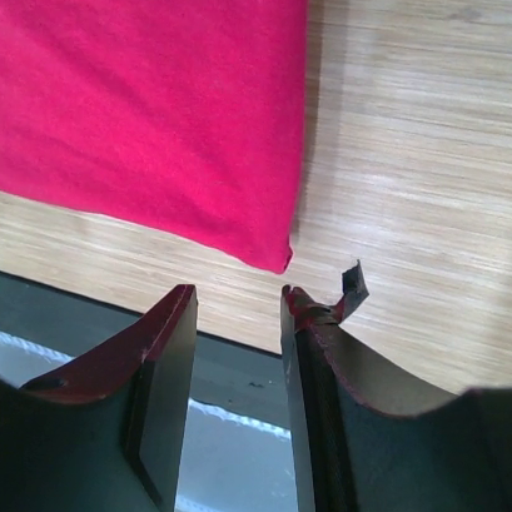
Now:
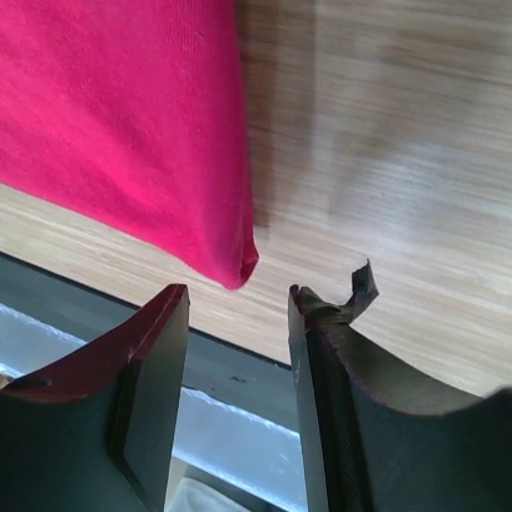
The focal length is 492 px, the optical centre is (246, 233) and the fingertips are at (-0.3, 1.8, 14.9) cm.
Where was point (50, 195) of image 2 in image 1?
[139, 217]
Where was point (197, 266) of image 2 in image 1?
[253, 262]
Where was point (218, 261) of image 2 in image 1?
[270, 254]
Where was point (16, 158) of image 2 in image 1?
[116, 189]
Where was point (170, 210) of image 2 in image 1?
[235, 219]
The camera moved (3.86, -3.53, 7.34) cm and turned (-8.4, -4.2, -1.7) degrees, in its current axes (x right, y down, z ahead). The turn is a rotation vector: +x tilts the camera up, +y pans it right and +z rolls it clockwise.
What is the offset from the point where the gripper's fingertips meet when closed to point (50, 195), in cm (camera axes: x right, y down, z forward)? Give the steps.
Same point in image 1: (139, 217)
Lens distortion: small
Corrected for the turn = (139, 217) rotated by (8.4, 4.2, 1.7) degrees = (176, 142)
Parallax in x = 176 − 50 = 126 px
Pixels from centre = 176 − 246 = -70 px
Depth = (focal length × move right − pixels from centre × move ahead) ÷ parallax = (492 × 3.86 − (-70) × 7.34) ÷ 126 = (1899.12 − (-513.8)) ÷ 126 = 2412.92 ÷ 126 = 19.2 cm
Right of the camera = (x − centre x) × depth ÷ focal length = (50 − 246) × 19.2 ÷ 492 = -7.6 cm
Down from the camera = (y − centre y) × depth ÷ focal length = (195 − 233) × 19.2 ÷ 492 = -1.5 cm
From the fingertips = (right, down, depth) − fingertips = (-7.6, -1.5, 19.2) − (-0.3, 1.8, 14.9) = (-7.3, -3.3, 4.3) cm
Between the fingers? no
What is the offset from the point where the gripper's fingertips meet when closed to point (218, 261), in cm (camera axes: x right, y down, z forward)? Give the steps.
Same point in image 1: (270, 254)
Lens distortion: small
Corrected for the turn = (270, 254) rotated by (8.4, 4.2, 1.7) degrees = (307, 183)
Parallax in x = 307 − 218 = 89 px
Pixels from centre = 307 − 246 = 61 px
Depth = (focal length × move right − pixels from centre × move ahead) ÷ parallax = (492 × 3.86 − 61 × 7.34) ÷ 89 = (1899.12 − 447.74) ÷ 89 = 1451.38 ÷ 89 = 16.3 cm
Right of the camera = (x − centre x) × depth ÷ focal length = (218 − 246) × 16.3 ÷ 492 = -0.9 cm
Down from the camera = (y − centre y) × depth ÷ focal length = (261 − 233) × 16.3 ÷ 492 = 0.9 cm
From the fingertips = (right, down, depth) − fingertips = (-0.9, 0.9, 16.3) − (-0.3, 1.8, 14.9) = (-0.6, -0.9, 1.4) cm
Between the fingers? no
